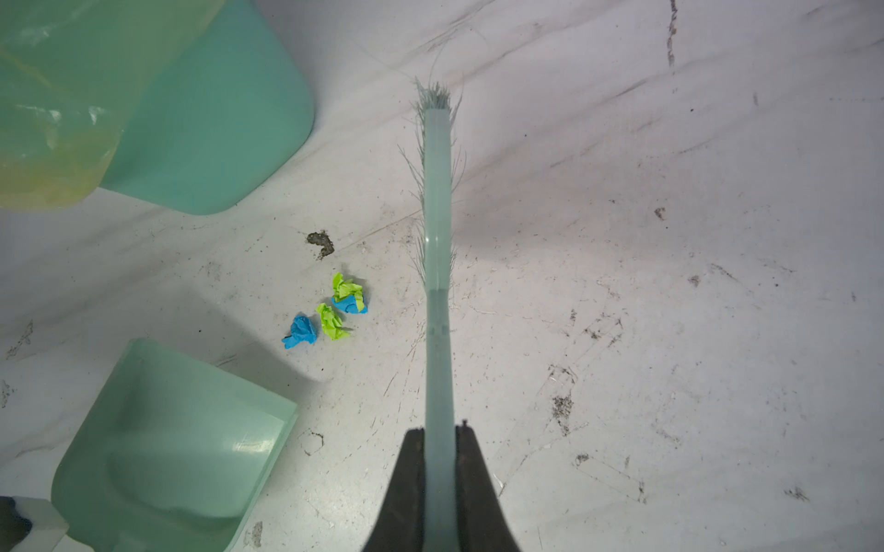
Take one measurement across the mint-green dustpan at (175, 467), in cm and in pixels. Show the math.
Real span ≈ 14.7 cm
Edges: (83, 422), (252, 506)
Span in the image = √((252 − 83)² + (506 − 422)²) = 189 px
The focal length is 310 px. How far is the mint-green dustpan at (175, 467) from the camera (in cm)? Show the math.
Distance = focal length × real span / span in the image = 310 × 14.7 / 189 = 24.1 cm
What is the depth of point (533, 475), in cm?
24.0
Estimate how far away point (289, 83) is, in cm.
27.7
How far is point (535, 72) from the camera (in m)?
0.296
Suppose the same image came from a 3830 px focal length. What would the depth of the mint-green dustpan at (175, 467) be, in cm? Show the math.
Distance = focal length × real span / span in the image = 3830 × 14.7 / 189 = 297.9 cm
